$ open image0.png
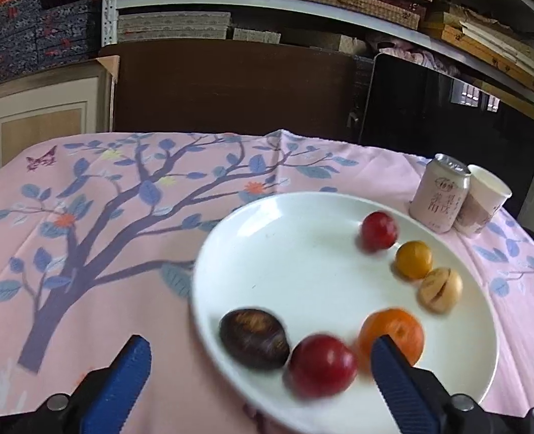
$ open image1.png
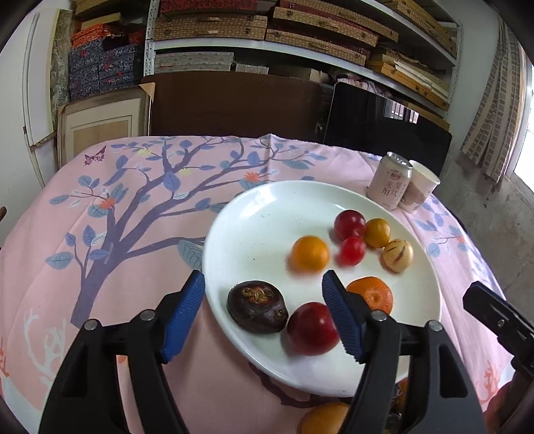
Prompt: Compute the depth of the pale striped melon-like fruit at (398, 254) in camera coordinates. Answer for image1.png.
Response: Looks like 20 centimeters.

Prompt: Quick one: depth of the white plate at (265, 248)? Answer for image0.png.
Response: 28 centimeters from the camera.

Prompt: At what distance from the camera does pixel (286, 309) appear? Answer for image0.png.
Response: Roughly 23 centimeters.

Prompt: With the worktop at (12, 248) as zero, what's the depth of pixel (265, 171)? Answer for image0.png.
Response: The gap is 18 centimeters.

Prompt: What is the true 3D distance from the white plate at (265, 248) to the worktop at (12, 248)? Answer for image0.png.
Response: I get 27 centimeters.

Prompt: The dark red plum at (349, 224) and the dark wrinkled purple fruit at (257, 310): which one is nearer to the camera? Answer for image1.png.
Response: The dark wrinkled purple fruit is closest.

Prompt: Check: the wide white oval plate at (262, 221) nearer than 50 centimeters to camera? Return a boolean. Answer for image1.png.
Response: True

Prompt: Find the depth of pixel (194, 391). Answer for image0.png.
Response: Maybe 17 centimeters.

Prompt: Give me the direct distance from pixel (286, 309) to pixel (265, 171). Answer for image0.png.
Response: About 23 centimeters.

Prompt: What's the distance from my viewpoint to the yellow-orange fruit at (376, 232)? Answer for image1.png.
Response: It's about 23 centimeters away.

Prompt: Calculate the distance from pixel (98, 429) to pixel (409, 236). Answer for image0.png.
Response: Best guess: 32 centimeters.

